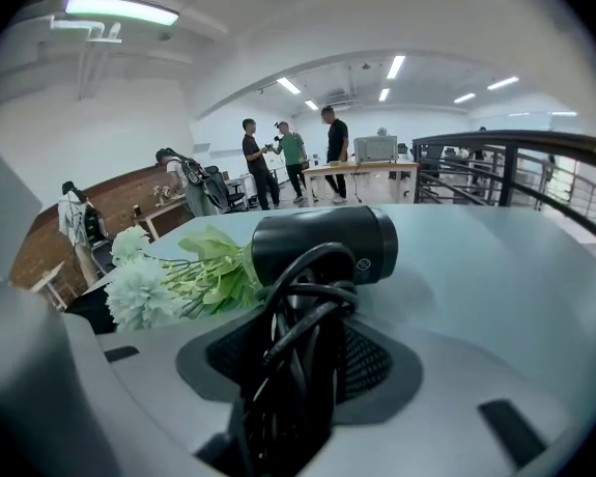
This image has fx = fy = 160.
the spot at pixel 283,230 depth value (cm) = 11.5
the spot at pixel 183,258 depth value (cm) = 27.2
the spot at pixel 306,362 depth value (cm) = 7.5
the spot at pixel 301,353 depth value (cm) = 7.6
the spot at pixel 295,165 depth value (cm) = 285.0
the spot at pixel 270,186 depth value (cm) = 296.7
